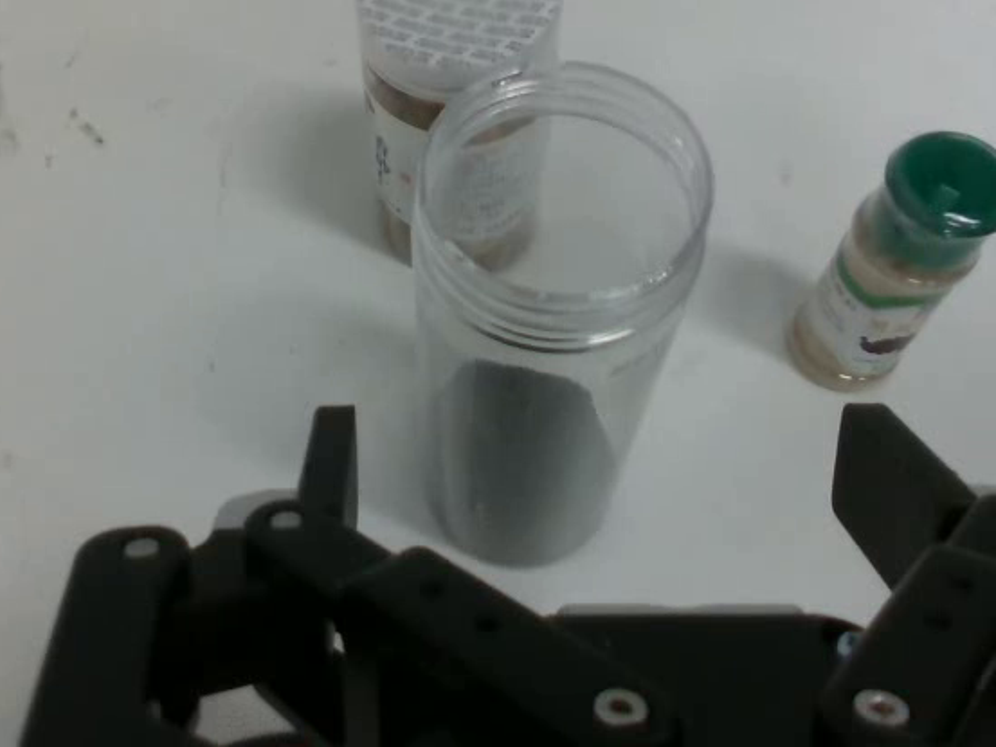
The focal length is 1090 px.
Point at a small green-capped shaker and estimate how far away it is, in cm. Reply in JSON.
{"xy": [899, 261], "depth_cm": 32.7}
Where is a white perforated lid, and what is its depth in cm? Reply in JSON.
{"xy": [452, 63], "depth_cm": 31.9}
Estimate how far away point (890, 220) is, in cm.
32.0
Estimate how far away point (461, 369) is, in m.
0.25
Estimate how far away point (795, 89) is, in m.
0.46
